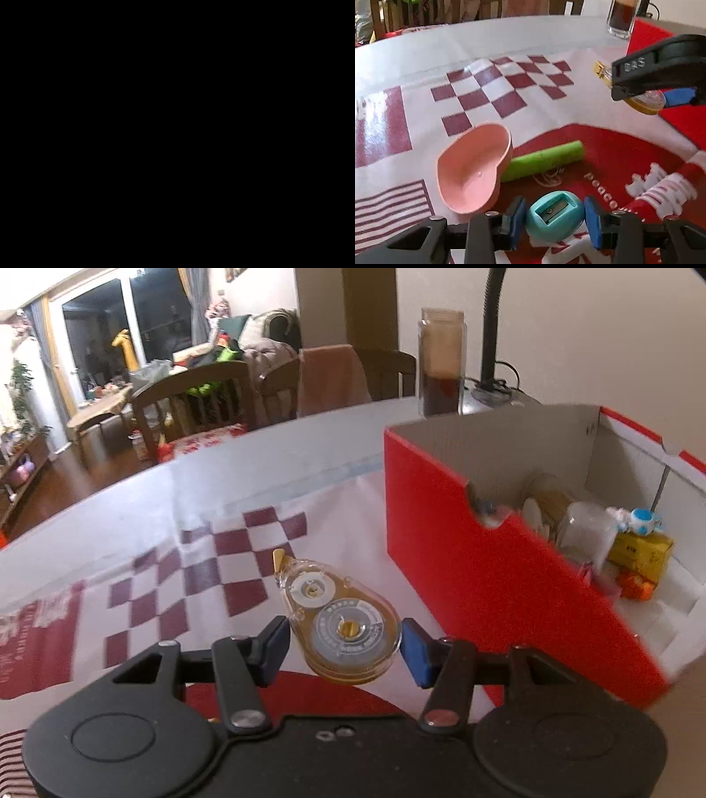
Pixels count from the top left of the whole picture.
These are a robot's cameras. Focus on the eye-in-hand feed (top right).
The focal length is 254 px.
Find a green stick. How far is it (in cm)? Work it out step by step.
Pixel: (543, 160)
Endpoints: (539, 151), (544, 172)
Size in the image = √((544 - 539)² + (172 - 151)²) = 22 px
Actual size ≈ 1.9 cm
Depth = focal length · actual size / size in the image = 254 · 1.9 / 22 = 21.9 cm
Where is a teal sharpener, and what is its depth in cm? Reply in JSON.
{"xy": [553, 216], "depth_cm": 13.1}
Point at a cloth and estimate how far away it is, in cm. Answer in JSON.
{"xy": [388, 125], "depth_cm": 23.3}
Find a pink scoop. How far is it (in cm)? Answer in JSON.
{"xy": [473, 165], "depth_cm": 20.3}
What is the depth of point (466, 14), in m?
1.586
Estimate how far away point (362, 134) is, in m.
0.216
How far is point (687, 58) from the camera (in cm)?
12.3
